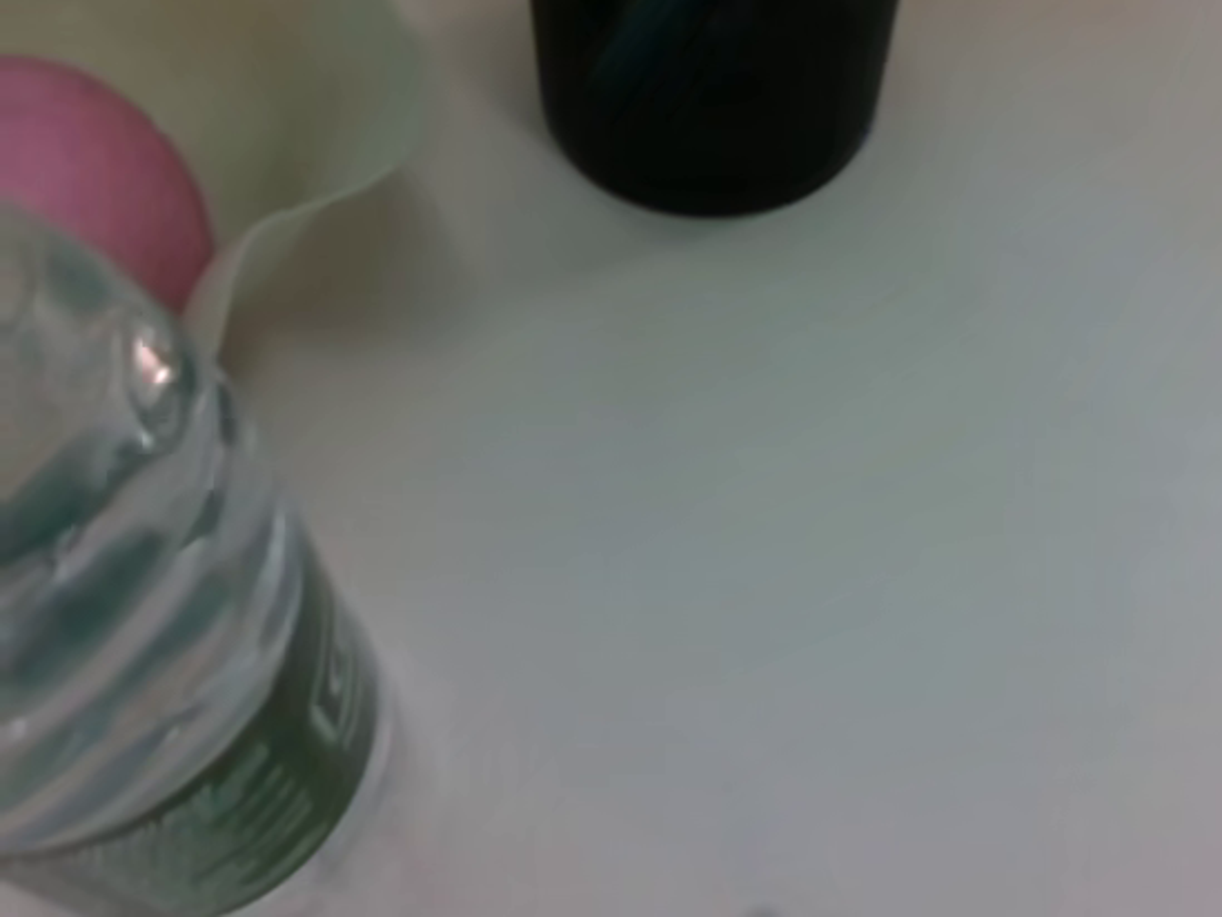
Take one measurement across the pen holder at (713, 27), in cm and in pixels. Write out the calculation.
True size: about 7.6 cm
Opposite edges: (533, 33), (891, 33)
Size in pixels = 891 - 533 = 358 px
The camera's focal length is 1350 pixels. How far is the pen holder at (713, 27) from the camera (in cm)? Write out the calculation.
Distance from the camera = focal length * true size / size in pixels = 1350 * 7.6 / 358 = 28.7 cm
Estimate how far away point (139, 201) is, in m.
0.24
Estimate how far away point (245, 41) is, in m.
0.31
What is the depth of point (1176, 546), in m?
0.27
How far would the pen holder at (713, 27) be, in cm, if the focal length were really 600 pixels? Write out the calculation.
Distance from the camera = focal length * true size / size in pixels = 600 * 7.6 / 358 = 12.7 cm
